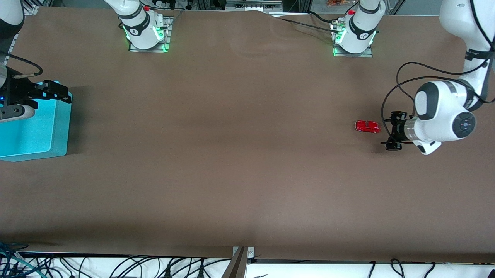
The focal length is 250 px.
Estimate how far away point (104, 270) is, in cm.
94.4
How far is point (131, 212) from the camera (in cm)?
100.4
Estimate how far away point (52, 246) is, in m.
0.968
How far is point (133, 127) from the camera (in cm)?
112.4
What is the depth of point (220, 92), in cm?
117.9
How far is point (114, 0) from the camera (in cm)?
100.8
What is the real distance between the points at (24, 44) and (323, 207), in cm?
163.9
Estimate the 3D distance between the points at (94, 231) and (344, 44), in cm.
137.0
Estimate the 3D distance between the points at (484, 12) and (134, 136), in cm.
120.7
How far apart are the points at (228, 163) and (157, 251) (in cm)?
42.9
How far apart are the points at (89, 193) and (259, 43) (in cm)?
101.2
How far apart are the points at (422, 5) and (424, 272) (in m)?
2.424
